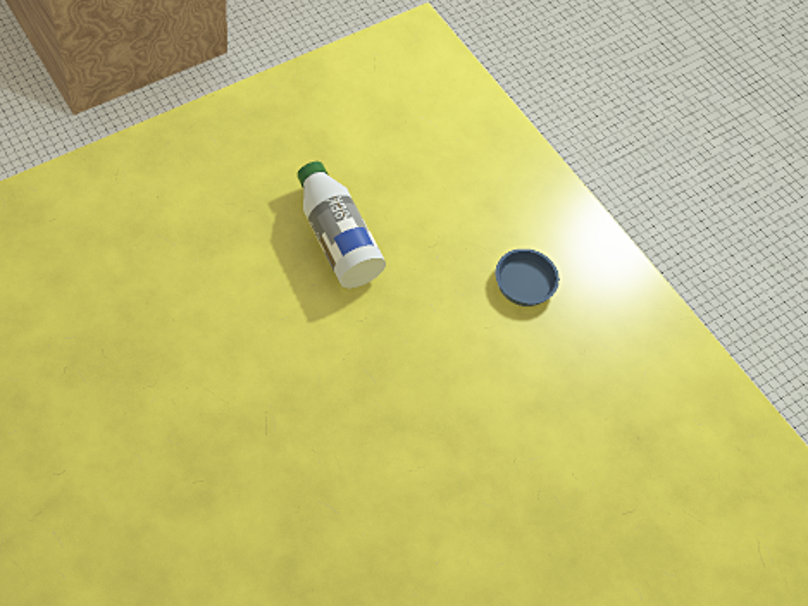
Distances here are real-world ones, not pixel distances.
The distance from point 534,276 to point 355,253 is 189 mm.
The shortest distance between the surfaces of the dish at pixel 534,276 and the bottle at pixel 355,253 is 110 mm.
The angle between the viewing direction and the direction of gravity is 30°.
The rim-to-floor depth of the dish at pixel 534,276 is 11 mm.
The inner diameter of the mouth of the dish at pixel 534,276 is 57 mm.
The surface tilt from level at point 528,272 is 0°.
